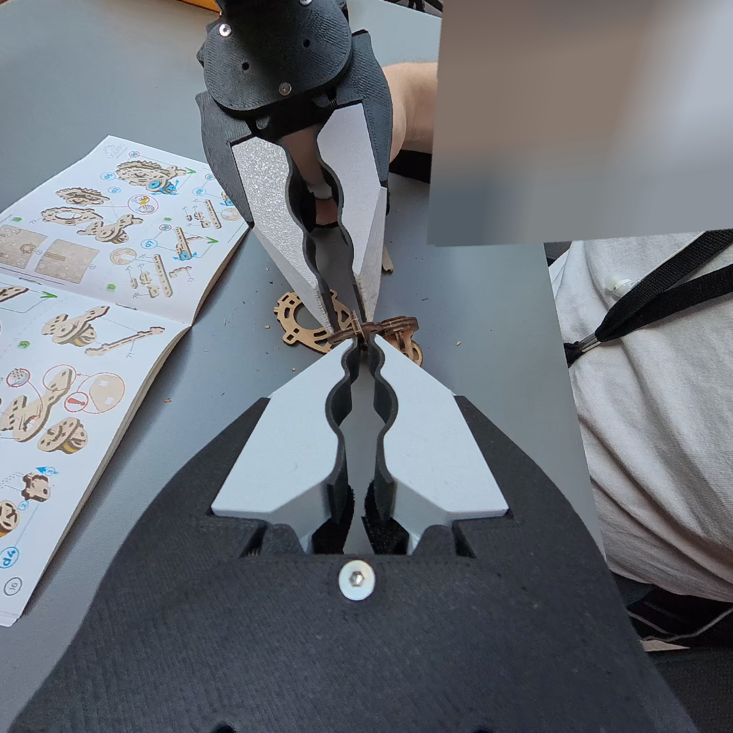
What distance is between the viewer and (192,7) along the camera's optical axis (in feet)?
1.257

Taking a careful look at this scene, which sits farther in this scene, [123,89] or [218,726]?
[123,89]

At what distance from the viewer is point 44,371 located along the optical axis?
160mm

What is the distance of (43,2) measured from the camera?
0.332 metres

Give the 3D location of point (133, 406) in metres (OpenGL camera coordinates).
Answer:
(-0.123, -0.021, -0.162)

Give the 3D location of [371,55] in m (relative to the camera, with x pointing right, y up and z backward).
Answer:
(0.002, 0.146, -0.144)

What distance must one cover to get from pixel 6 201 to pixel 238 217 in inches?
5.99

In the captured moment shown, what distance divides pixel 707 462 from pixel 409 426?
0.647 ft

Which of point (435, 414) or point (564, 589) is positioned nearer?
point (564, 589)

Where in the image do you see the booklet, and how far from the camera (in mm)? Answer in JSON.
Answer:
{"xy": [99, 317], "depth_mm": 181}

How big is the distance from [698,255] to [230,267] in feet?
0.966

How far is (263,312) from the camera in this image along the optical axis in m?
0.211

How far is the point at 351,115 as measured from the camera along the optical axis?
0.475 ft

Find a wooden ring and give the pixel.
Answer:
(303, 323)

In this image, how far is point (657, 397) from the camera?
19.3 cm

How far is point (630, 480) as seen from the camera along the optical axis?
0.217 meters

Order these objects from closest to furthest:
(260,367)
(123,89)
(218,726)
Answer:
(218,726) < (260,367) < (123,89)

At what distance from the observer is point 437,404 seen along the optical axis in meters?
0.093

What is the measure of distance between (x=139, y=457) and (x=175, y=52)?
1.416ft
